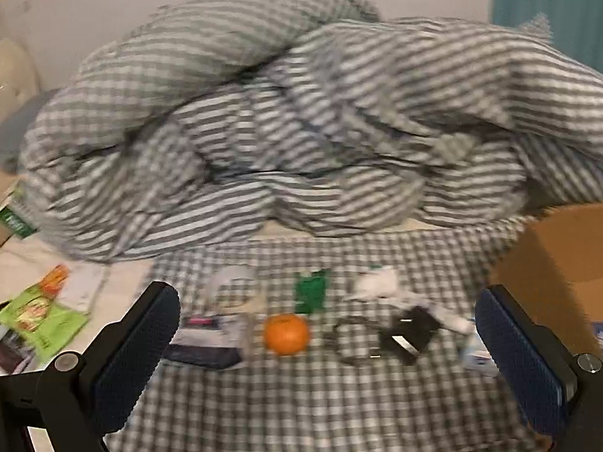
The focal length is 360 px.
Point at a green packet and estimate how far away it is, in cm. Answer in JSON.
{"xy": [310, 291], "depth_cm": 45.5}
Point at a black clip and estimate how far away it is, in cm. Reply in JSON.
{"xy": [408, 331], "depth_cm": 39.4}
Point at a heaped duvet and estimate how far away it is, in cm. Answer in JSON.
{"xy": [340, 121], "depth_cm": 49.3}
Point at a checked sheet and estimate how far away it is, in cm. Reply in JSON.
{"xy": [317, 427], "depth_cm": 32.5}
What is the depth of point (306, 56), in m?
0.533
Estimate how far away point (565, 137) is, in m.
0.424
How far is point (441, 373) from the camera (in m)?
0.371
